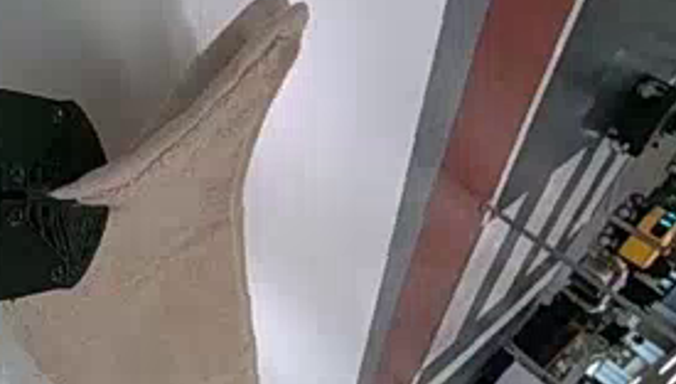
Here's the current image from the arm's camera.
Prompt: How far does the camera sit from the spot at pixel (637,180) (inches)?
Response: 299.8 inches

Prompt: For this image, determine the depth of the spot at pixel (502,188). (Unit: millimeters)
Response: 3781 millimeters

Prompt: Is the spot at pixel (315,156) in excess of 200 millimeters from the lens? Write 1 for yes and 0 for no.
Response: 1

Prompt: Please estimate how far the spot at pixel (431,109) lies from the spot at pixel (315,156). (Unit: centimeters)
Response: 207.0 centimeters

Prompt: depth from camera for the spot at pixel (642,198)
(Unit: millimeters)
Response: 7823 millimeters

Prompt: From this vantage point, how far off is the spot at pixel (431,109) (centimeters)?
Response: 243.6 centimeters

